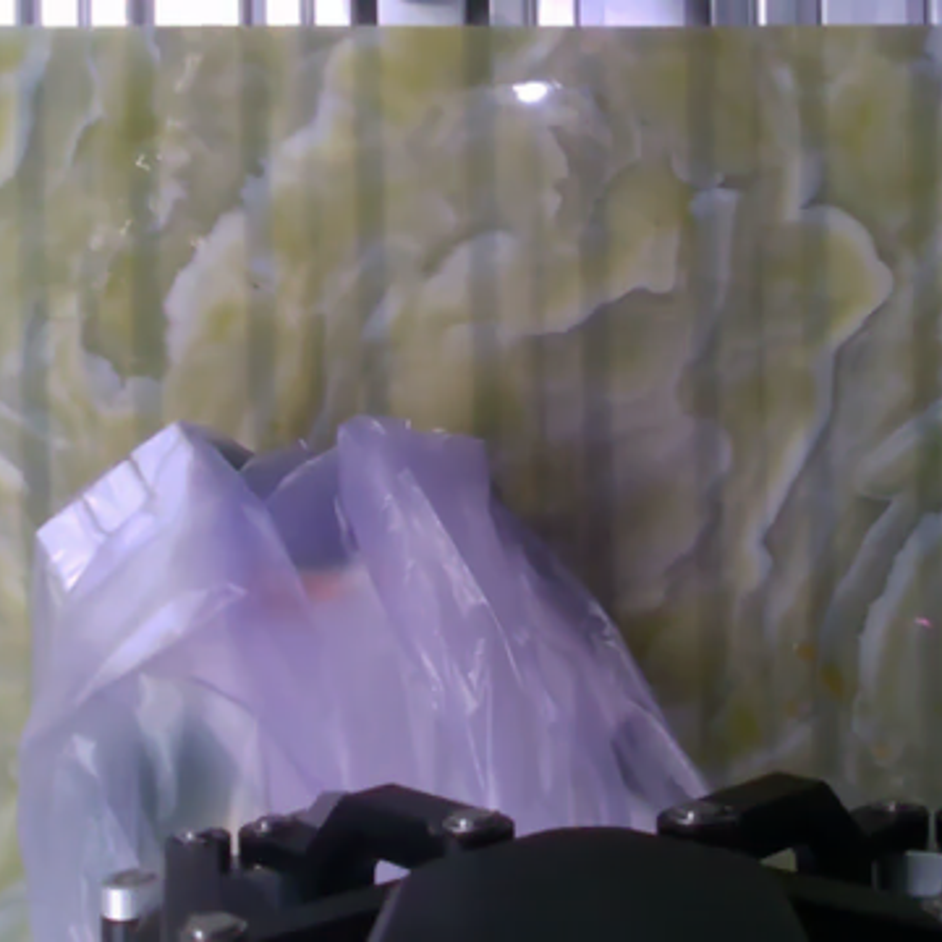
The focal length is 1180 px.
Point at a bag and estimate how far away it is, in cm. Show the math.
Pixel: (317, 631)
Edges: (35, 702), (584, 591)
Size in pixels = √((584 − 35)² + (702 − 591)²) = 560 px
Actual size ≈ 16.1 cm
Depth = focal length × actual size ÷ size in pixels = 1180 × 16.1 ÷ 560 = 33.9 cm
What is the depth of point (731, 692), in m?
0.43
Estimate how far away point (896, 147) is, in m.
0.43
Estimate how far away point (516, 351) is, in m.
0.43
